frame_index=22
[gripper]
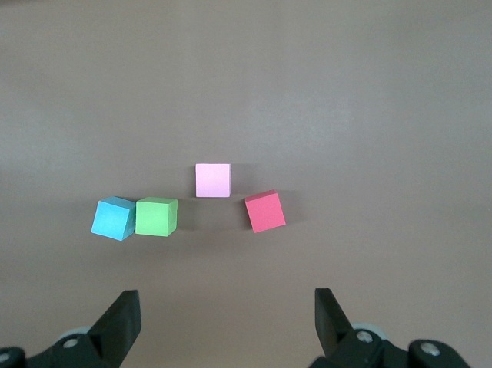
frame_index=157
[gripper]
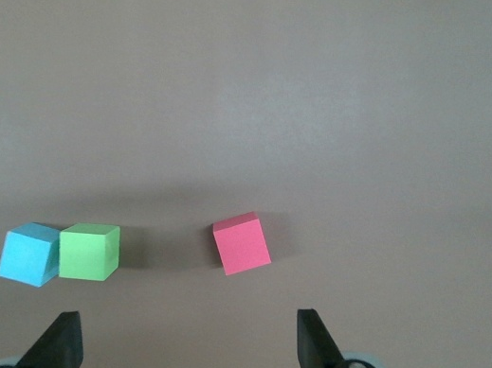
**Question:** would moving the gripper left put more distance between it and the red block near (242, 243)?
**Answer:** Yes.

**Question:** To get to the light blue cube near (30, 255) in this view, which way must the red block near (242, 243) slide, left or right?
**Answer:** Left.

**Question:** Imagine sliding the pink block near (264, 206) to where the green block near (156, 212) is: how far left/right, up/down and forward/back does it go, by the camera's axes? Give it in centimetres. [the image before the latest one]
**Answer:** Left: 19.2 centimeters, then down: 1.1 centimeters, then back: 0.2 centimeters.

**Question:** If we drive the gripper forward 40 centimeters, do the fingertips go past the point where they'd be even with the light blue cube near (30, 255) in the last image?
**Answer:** Yes.

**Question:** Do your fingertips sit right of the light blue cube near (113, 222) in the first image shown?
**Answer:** Yes.

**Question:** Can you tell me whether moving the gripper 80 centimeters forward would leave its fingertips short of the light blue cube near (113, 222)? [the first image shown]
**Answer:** No.

